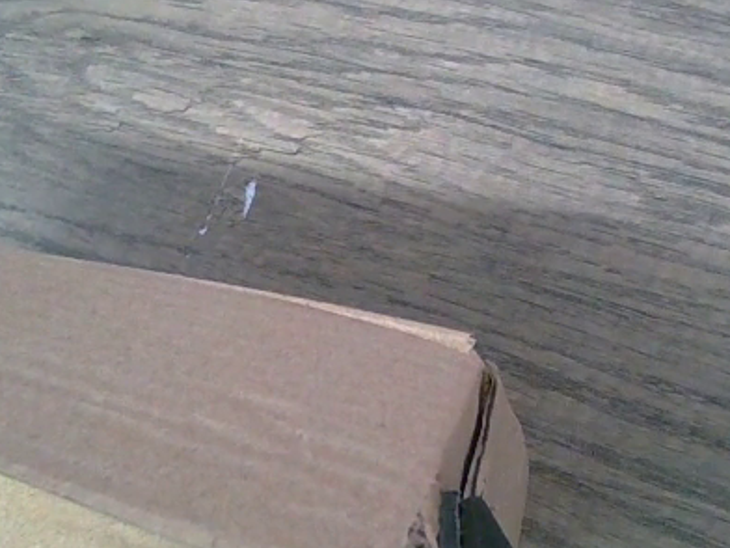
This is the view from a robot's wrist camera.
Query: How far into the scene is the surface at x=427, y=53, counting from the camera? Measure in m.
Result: 0.225m
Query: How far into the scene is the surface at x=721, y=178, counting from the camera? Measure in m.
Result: 0.188m
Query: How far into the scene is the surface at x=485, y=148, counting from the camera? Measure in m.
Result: 0.211m
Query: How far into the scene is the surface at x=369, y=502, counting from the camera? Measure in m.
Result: 0.077m
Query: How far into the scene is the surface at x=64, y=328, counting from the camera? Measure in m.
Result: 0.108m
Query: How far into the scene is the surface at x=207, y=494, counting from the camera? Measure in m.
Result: 0.078m
